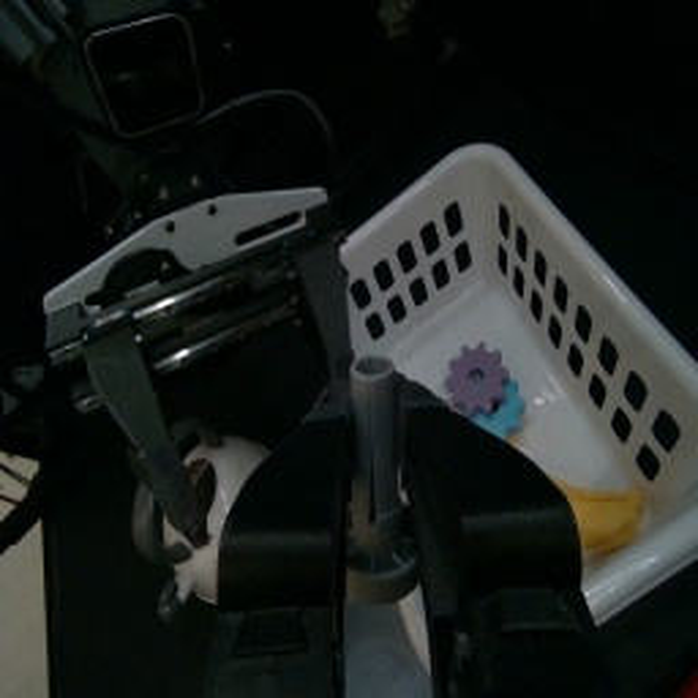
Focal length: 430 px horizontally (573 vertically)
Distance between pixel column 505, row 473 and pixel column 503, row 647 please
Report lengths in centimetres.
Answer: 2.4 cm
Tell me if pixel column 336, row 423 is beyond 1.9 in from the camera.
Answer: yes
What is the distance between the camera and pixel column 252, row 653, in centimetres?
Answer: 6.7 cm
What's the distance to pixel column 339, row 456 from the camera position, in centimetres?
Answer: 9.3 cm
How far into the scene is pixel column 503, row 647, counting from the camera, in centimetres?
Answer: 6.6 cm
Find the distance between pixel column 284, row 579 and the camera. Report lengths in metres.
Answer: 0.071 m
